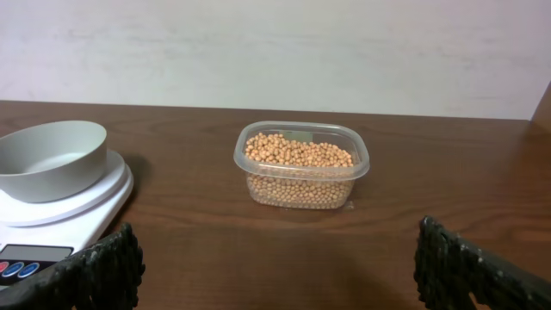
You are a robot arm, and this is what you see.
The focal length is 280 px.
Robot, how far are your fingertips from the scale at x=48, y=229? Reply in plain English.
Answer:
30.4 centimeters, roughly.
Robot, how far are your fingertips from the smooth pale bowl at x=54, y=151? Reply in plain English.
Answer:
37.9 centimeters, roughly.
